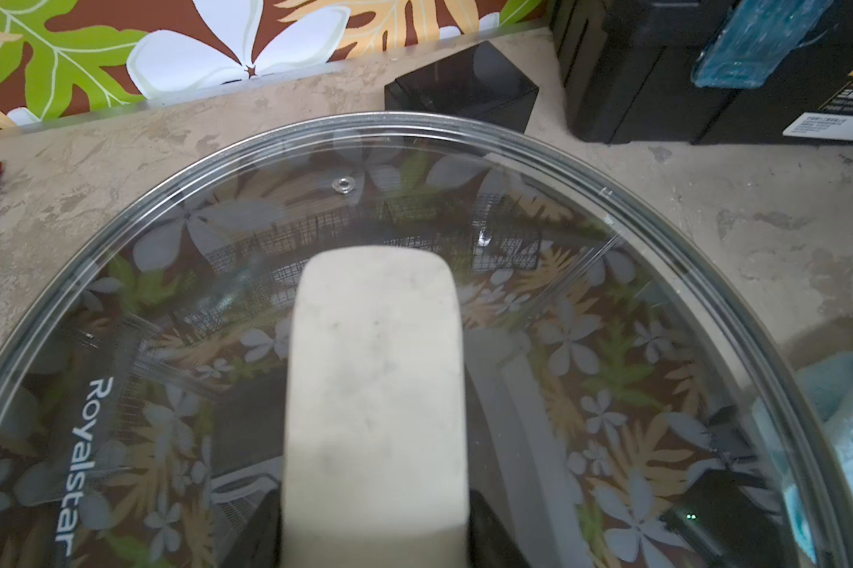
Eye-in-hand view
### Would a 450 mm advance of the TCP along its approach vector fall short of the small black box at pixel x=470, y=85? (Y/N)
N

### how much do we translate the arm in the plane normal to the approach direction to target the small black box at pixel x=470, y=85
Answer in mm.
72 right and 83 up

